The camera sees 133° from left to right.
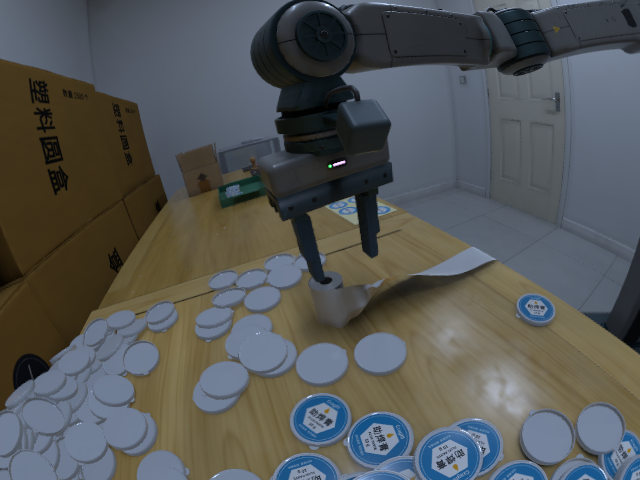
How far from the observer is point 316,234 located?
547 mm

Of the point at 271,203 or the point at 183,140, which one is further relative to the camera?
the point at 183,140

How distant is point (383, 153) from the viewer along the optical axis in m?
0.23

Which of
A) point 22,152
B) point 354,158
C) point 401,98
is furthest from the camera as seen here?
point 401,98

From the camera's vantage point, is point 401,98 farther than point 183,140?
Yes

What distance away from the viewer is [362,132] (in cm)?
13.4

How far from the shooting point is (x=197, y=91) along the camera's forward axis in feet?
5.57

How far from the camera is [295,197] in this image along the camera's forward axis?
0.709 feet

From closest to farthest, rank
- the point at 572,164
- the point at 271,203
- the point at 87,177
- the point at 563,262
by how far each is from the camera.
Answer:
the point at 271,203
the point at 87,177
the point at 563,262
the point at 572,164

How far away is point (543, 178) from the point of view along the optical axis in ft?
5.63

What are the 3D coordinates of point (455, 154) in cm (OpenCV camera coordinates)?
(148.4, -93.6, 266.5)

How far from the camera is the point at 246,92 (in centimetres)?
182.4

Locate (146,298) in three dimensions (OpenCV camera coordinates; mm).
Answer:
(-320, 108, 430)

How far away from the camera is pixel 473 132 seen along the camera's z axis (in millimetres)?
2304

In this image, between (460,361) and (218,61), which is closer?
(460,361)

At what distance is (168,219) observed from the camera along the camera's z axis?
34.78 inches

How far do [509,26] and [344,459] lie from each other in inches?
21.03

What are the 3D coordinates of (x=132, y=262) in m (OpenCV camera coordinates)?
(-0.484, 0.058, 0.595)

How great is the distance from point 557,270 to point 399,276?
1.67 m

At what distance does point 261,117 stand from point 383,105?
3.551 feet

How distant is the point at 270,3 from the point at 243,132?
1.11 metres

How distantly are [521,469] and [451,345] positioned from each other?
150 millimetres

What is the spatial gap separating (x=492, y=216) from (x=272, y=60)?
2440 millimetres
